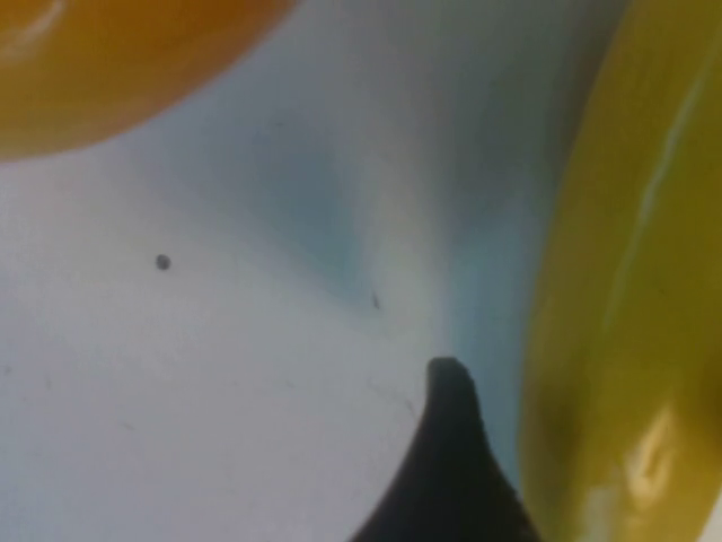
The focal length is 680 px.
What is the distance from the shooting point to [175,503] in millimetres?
156

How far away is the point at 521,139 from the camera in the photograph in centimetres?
12.7

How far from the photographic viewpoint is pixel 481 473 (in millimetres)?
80

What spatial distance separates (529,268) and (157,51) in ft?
0.267

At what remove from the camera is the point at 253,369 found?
0.486ft

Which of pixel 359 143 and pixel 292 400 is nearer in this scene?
pixel 359 143

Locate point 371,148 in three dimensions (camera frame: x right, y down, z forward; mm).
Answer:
(4, -25, 128)

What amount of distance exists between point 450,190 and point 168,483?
0.298 feet

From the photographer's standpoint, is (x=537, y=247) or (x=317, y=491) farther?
(x=317, y=491)

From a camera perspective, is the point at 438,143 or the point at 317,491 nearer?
the point at 438,143

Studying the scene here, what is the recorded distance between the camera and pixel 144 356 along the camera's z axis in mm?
147

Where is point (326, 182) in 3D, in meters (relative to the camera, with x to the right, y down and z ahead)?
(-0.005, -0.018, 0.130)

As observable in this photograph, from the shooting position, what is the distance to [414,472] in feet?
0.265

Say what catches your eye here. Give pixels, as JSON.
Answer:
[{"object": "banana", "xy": [621, 283]}]

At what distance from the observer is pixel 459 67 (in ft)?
0.409

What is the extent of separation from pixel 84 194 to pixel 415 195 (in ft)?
0.213

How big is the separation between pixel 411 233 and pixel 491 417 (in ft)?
0.145

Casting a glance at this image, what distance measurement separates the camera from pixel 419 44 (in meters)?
0.124
